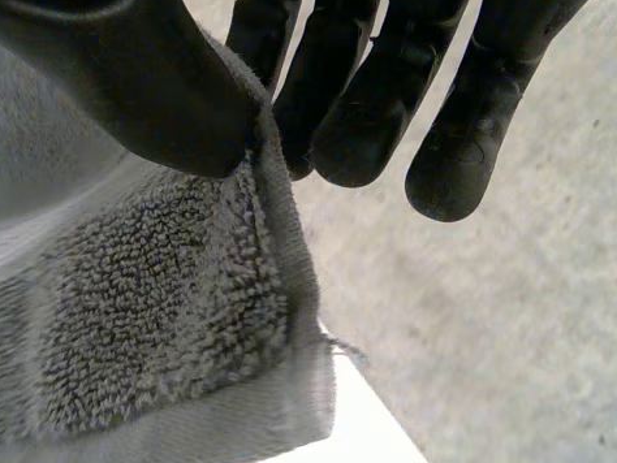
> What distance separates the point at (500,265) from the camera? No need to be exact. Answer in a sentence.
Looking through the camera, the point at (500,265) is about 26 inches away.
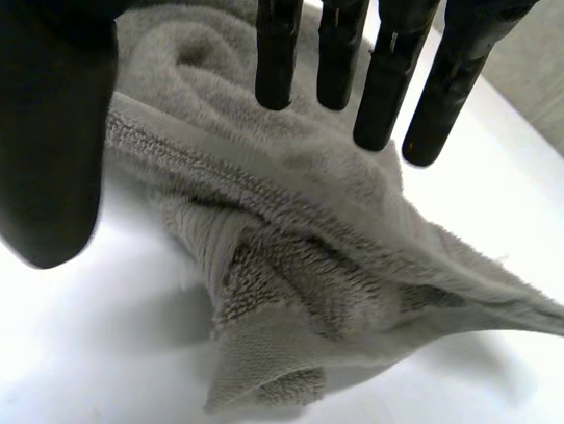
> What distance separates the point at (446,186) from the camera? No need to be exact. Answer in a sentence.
Looking through the camera, the point at (446,186) is about 17 inches away.
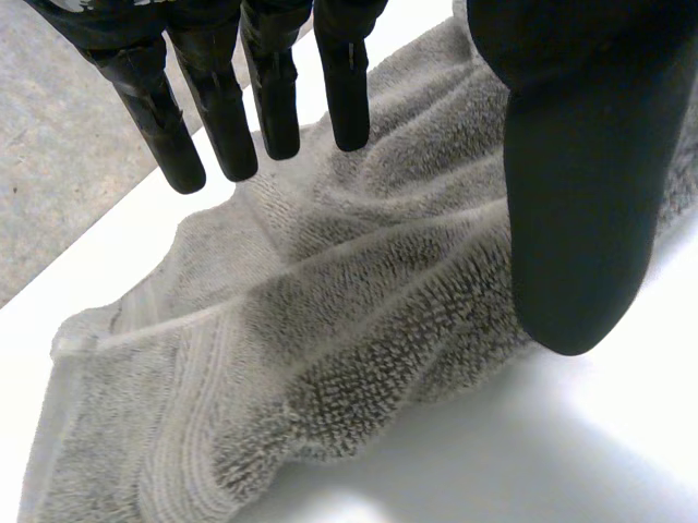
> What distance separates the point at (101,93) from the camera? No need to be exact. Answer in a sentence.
Looking through the camera, the point at (101,93) is about 24 inches away.
